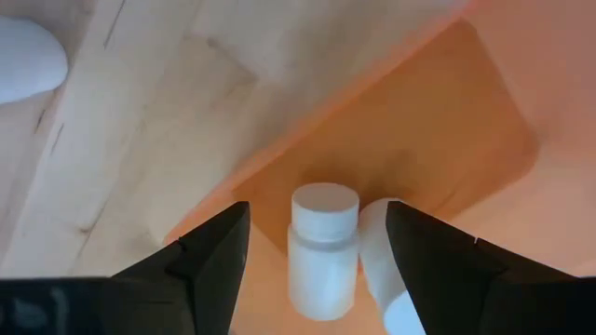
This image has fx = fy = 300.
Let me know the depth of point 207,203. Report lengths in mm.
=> It's about 195 mm away.
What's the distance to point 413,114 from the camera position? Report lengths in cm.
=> Roughly 17.0 cm.
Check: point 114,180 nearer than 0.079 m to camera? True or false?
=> False.
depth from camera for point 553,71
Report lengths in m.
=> That's 0.160 m.
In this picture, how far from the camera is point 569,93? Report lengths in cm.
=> I'd estimate 16.4 cm.
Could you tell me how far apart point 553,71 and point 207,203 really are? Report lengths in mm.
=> About 211 mm, straight-line.
